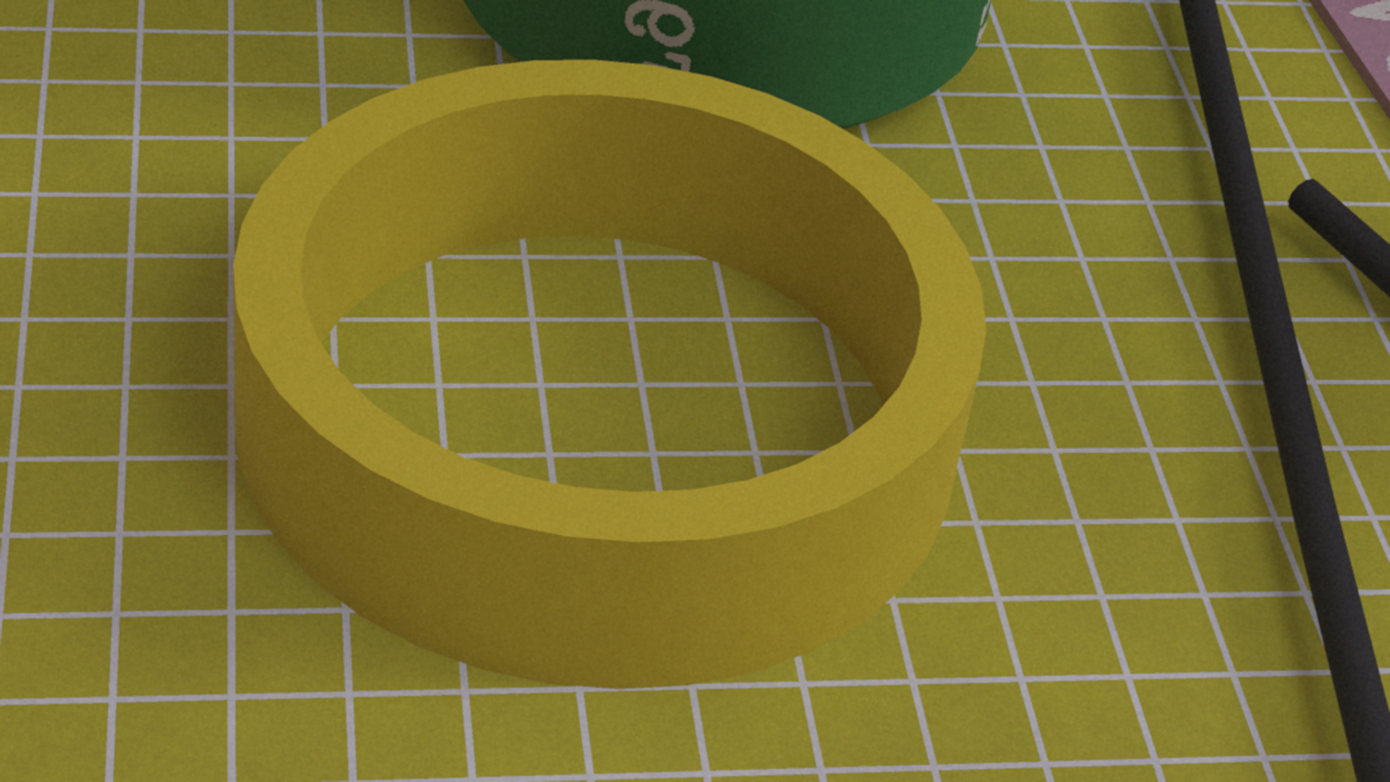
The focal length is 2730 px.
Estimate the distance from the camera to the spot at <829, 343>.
36.6 centimeters.
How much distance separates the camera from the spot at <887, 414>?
32.0 centimeters.
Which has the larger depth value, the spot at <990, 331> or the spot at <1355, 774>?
The spot at <990, 331>.
